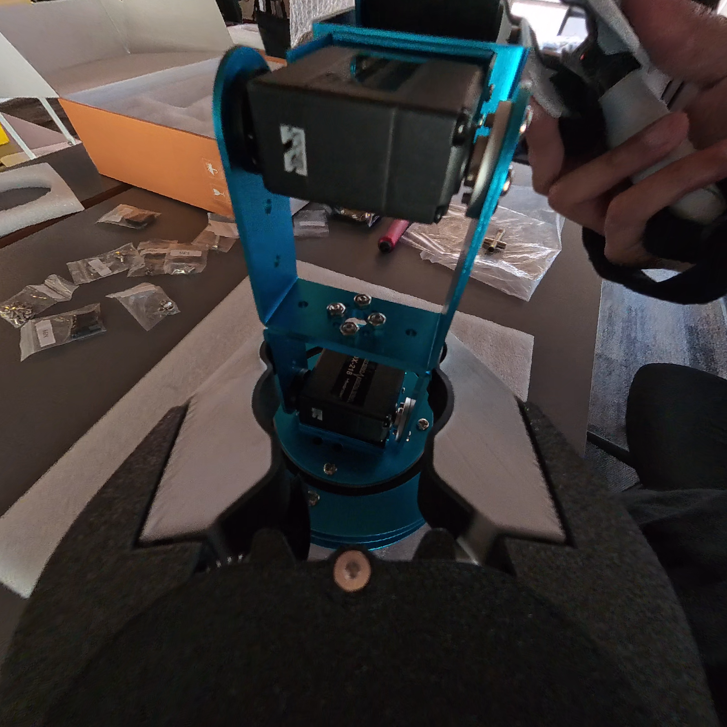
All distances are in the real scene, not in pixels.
[request] Let me check the distance from the spot at [67, 275] to the spot at [178, 370]. Reply in plain English.
[reply] ~18.3 cm
[request] Checking: how far is the spot at [120, 25] from my camera right now? Reply in plain English.
[reply] Looks like 61.2 cm.
[request] The spot at [178, 370] is how far from the camera? Reply in plain English.
[reply] Looks like 25.9 cm.
[request] I want to know how far the spot at [524, 13] is from the camera. Reply in plain English.
[reply] 411.2 cm, roughly.
[request] Between the spot at [612, 85] and the spot at [524, 13], what's the distance? Reply in plain English.
[reply] Straight line: 612.3 cm.
